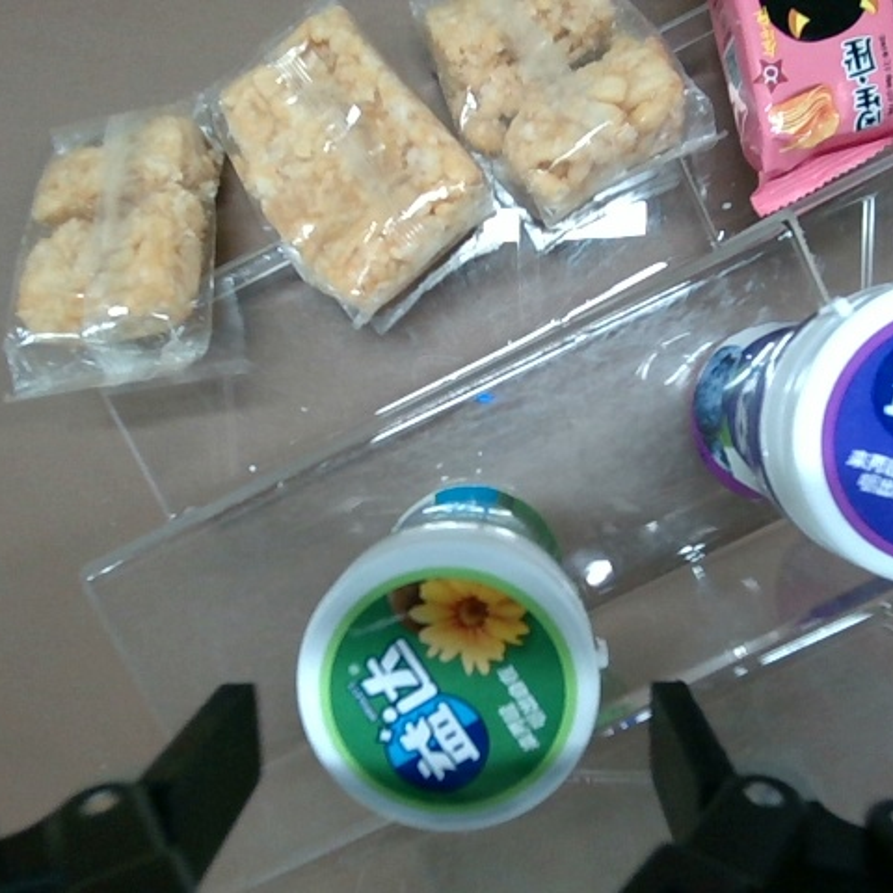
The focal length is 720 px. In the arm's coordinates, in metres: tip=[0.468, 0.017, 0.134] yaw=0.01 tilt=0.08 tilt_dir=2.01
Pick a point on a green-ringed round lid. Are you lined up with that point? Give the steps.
Green-ringed round lid: pixel (453, 674)
Spot straight below the gripper: (460, 694)
Gap right in the picture ≈ 0.002 m
Gap up in the picture ≈ 0.015 m
Picture right, in the arm's axes = (cos(yaw), sin(yaw)) = (cos(0.01), sin(0.01)) = (1.000, 0.010)
Picture up, in the arm's axes = (-sin(yaw), cos(yaw)) = (-0.010, 1.000)
Move = gap right × picture right + gap up × picture up = 0.002 × (1.000, 0.010) + 0.015 × (-0.010, 1.000) = (0.002, 0.015) m
Target = tip + move = (0.468, 0.017) + (0.002, 0.015) = (0.470, 0.032) m
Length of the move = √(0.002² + 0.015²) = 0.015 m
Lined up (within 0.02 m)? 0.015 < 0.02, so yes
